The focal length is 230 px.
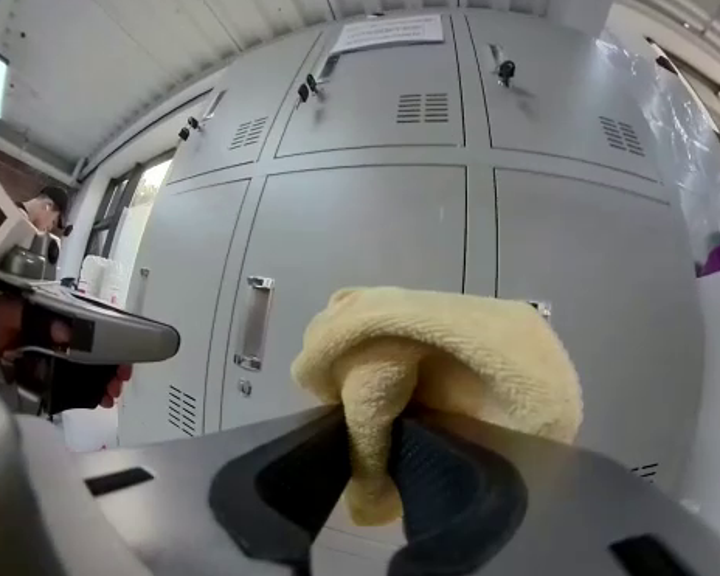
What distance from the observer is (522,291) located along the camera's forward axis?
18.6 centimetres

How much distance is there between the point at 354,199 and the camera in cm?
25.1

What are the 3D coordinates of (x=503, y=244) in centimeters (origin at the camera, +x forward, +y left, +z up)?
(19.8, -13.6, 4.1)

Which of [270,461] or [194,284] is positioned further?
[194,284]

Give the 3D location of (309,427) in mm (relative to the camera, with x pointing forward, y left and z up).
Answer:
(81, 19, -52)

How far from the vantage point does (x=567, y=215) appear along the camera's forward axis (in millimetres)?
183

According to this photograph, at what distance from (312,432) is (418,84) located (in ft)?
1.33

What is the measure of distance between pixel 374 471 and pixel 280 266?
22.2 centimetres

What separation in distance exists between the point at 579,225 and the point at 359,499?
293 mm

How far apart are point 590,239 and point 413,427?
25.1 cm

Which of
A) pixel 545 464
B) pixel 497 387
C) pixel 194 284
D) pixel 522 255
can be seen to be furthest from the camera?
pixel 194 284

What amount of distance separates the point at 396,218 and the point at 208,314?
26.3cm

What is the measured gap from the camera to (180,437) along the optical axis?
26.5cm

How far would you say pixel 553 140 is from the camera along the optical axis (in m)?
0.20

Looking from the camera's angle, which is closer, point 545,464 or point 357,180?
point 545,464

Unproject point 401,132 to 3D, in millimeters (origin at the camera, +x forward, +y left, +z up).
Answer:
(254, -49, 192)

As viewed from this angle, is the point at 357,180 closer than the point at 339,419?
No

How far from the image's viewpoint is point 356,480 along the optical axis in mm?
98

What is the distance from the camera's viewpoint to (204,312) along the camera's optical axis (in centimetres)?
28.4

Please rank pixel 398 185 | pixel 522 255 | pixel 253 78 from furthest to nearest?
pixel 253 78
pixel 398 185
pixel 522 255

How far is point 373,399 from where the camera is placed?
0.09 meters

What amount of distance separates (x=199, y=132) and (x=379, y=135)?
419 mm

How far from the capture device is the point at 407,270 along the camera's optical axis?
219 mm
